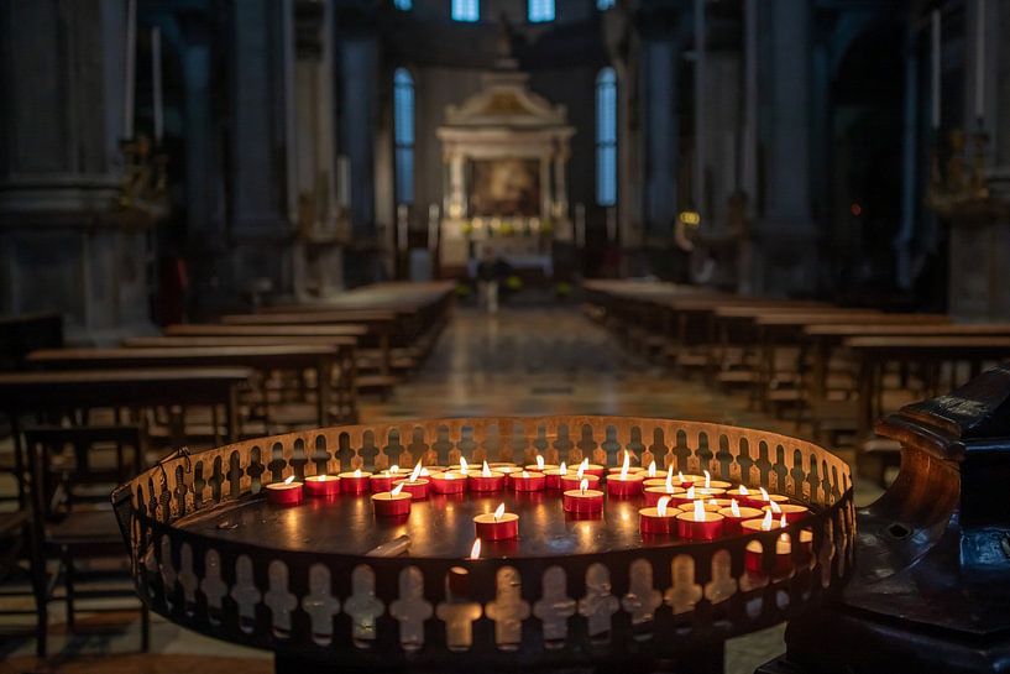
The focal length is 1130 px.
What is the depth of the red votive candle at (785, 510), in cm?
206.6
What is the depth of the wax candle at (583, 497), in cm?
211.5
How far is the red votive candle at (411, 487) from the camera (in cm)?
230.1
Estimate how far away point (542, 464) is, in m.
2.492
